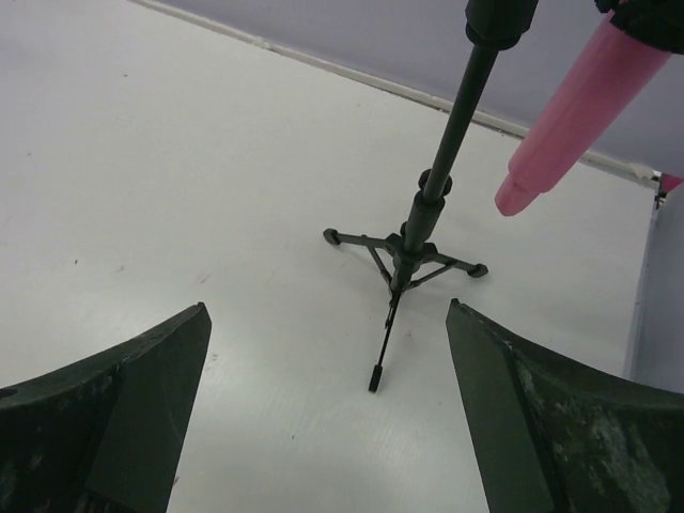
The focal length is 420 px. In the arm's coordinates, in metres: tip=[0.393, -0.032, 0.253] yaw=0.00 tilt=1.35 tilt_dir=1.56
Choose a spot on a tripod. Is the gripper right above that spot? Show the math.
Tripod: pixel (497, 21)
Where the gripper would land: (329, 409)
Error right in the image ≈ 0.060 m
Error up in the image ≈ 0.089 m
Image right, in the arm's axes = (cos(yaw), sin(yaw)) = (cos(0.00), sin(0.00)) = (1.000, 0.000)
Image up, in the arm's axes = (-sin(yaw), cos(yaw)) = (0.000, 1.000)
Move = error right × image right + error up × image up = 0.060 × (1.000, 0.000) + 0.089 × (0.000, 1.000) = (0.060, 0.089) m
Goal = tip + move = (0.393, -0.032) + (0.060, 0.089) = (0.453, 0.057) m
Distance to move = √(0.060² + 0.089²) = 0.107 m
Lined up (within 0.02 m)? 0.107 ≥ 0.02, so no
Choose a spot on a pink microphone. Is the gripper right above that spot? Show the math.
Pink microphone: pixel (616, 64)
Where the gripper would land: (329, 409)
Error right in the image ≈ 0.124 m
Error up in the image ≈ 0.103 m
Image right, in the arm's axes = (cos(yaw), sin(yaw)) = (cos(0.00), sin(0.00)) = (1.000, 0.000)
Image up, in the arm's axes = (-sin(yaw), cos(yaw)) = (0.000, 1.000)
Move = error right × image right + error up × image up = 0.124 × (1.000, 0.000) + 0.103 × (0.000, 1.000) = (0.124, 0.103) m
Goal = tip + move = (0.393, -0.032) + (0.124, 0.103) = (0.517, 0.071) m
Distance to move = √(0.124² + 0.103²) = 0.161 m
Lined up (within 0.02 m)? 0.161 ≥ 0.02, so no
